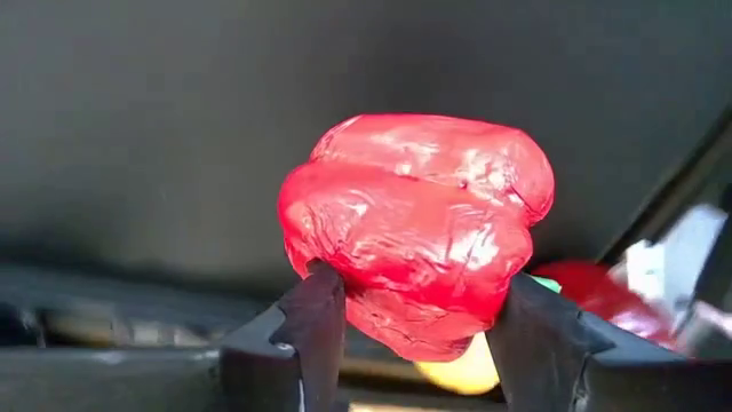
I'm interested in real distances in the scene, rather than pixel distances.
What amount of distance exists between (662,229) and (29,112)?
1.090 ft

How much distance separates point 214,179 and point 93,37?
7.1cm

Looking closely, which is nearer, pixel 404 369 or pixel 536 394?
pixel 536 394

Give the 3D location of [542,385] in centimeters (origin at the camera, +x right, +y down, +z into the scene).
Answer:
(3.0, 3.0, 6.3)

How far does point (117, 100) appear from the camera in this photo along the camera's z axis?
15.3cm

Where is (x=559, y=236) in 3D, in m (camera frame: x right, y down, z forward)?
(0.113, 0.016, 0.219)

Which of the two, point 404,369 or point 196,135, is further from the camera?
point 404,369

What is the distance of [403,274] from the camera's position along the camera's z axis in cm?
8.5

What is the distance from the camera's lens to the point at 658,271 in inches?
8.92

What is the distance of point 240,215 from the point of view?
0.191 meters

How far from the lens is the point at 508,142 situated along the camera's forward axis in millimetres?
92

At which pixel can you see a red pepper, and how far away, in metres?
(416, 223), 0.086 metres

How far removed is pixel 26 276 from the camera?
0.189 m

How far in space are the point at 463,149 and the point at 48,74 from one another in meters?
0.164

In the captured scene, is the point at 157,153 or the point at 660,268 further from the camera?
the point at 660,268

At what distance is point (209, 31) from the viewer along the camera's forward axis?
14.1 centimetres

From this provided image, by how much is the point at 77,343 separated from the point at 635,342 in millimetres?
258

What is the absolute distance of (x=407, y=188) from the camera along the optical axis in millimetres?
91
